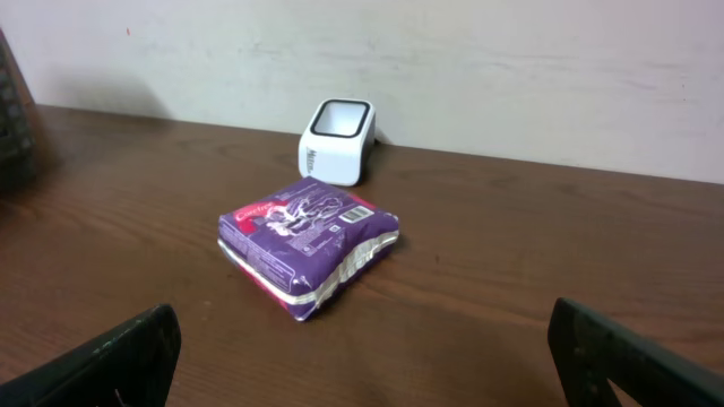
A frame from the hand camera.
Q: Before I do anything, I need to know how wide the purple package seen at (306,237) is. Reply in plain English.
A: The purple package seen at (306,237): about 12.0 cm.
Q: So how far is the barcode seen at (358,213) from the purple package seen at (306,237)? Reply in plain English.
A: Roughly 5.7 cm.
